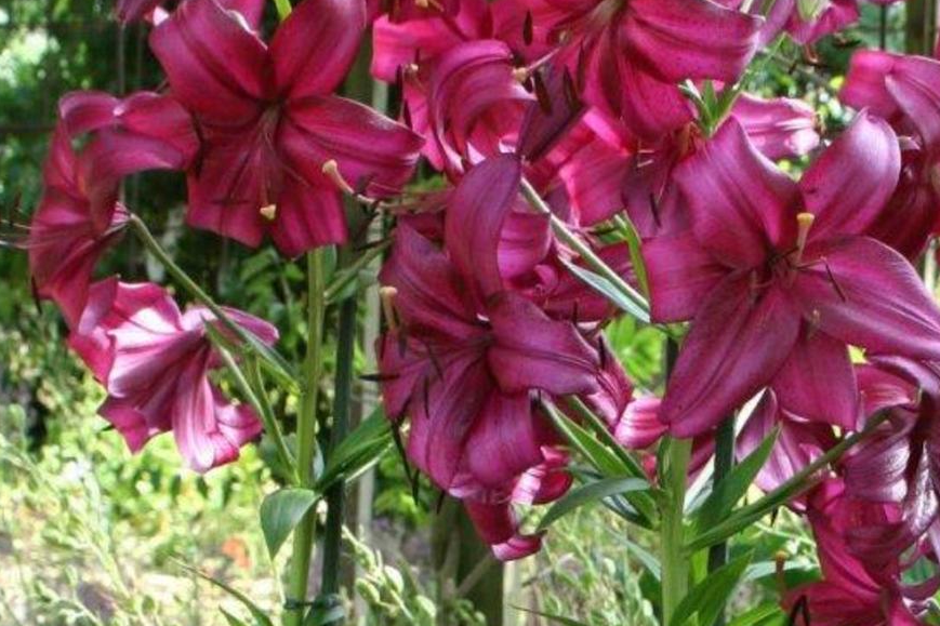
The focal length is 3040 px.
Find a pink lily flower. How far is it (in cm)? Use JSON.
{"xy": [474, 344], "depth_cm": 178.5}
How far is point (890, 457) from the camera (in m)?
1.744
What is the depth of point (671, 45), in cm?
173.9
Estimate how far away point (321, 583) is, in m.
2.076
